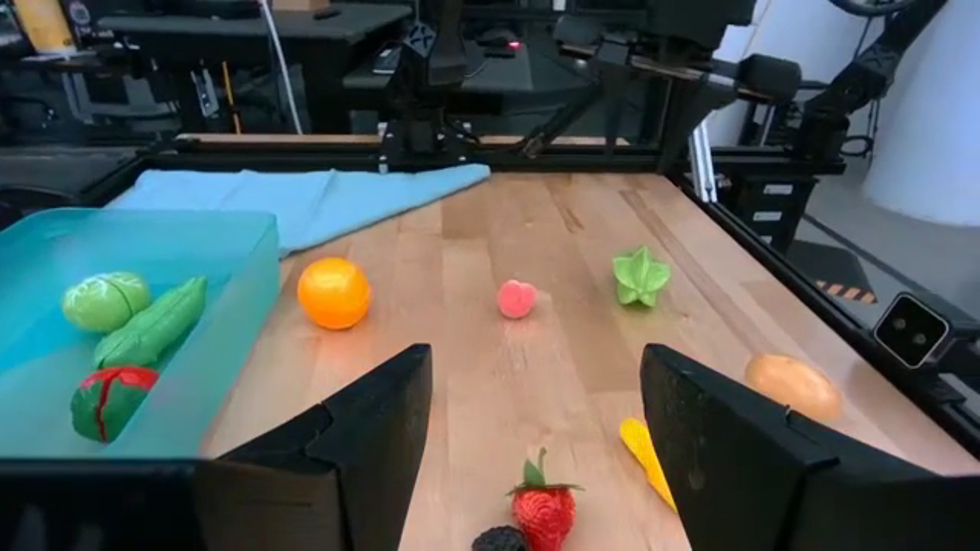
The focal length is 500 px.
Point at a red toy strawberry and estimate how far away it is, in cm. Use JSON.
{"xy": [542, 505], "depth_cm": 24.2}
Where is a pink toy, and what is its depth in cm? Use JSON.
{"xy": [518, 293], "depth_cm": 40.6}
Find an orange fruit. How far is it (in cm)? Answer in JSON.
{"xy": [334, 288], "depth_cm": 37.1}
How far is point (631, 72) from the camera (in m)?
0.40
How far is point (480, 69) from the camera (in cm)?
105.2
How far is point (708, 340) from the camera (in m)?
0.40
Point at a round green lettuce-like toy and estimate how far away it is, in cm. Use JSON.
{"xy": [107, 299], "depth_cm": 34.9}
